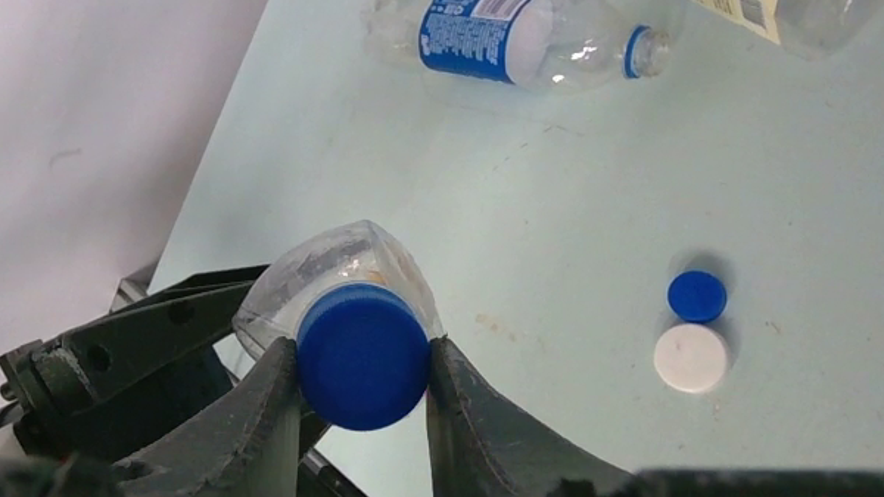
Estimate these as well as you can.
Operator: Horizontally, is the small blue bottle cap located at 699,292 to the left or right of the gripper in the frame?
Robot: right
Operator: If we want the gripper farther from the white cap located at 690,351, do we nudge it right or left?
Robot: left
